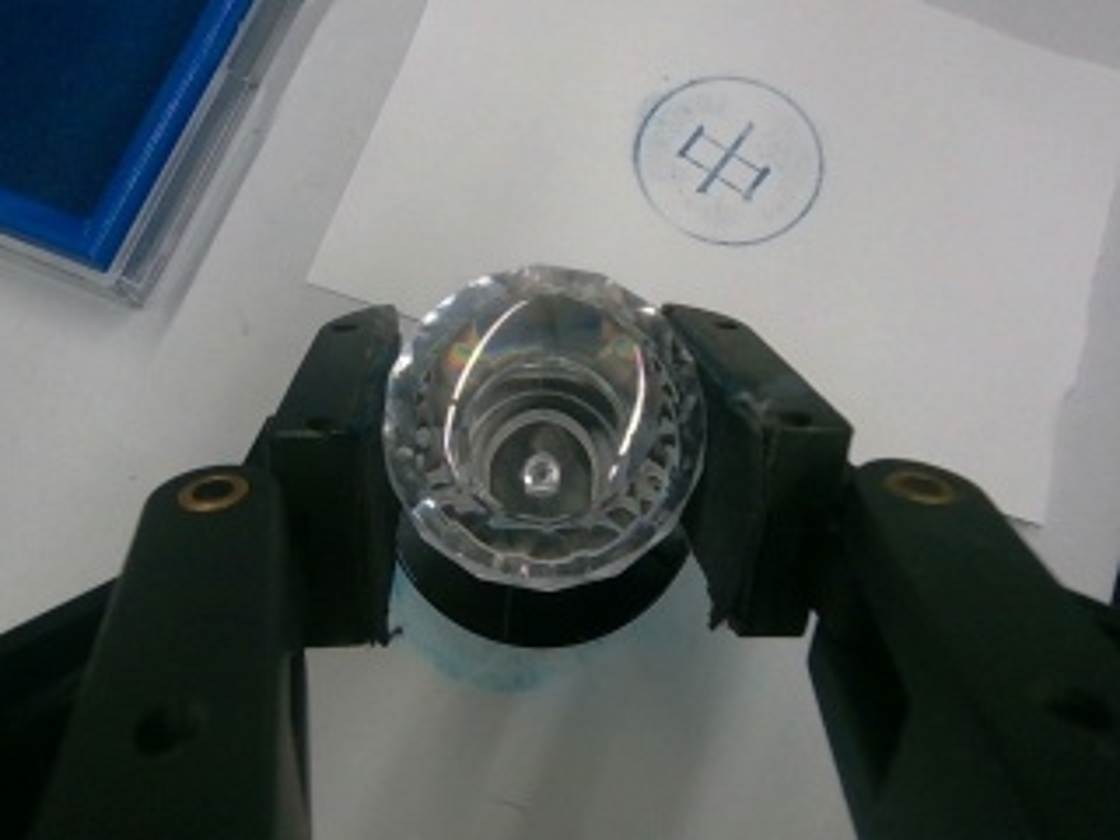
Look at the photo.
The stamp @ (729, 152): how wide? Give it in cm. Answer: 4.0 centimetres
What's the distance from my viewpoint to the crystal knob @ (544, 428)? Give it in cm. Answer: 9.8 centimetres
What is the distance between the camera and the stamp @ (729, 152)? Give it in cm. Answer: 16.0 centimetres
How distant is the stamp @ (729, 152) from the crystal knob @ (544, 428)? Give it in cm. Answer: 9.5 centimetres
